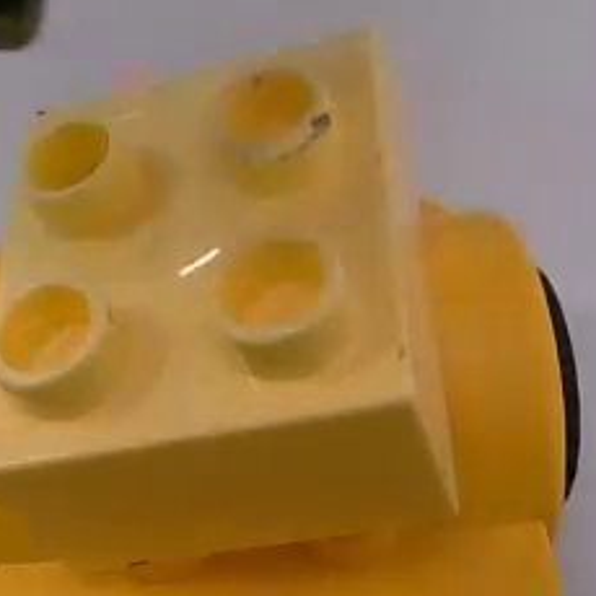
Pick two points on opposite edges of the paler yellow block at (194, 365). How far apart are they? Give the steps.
Real size ≈ 3.8 cm
Edges: (156, 87), (221, 551)
Size in pixels = sqrt((221 - 156)^2 + (551 - 87)^2) = 469 px
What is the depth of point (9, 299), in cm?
7.7
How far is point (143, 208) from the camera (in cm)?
8.0
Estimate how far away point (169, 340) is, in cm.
7.3
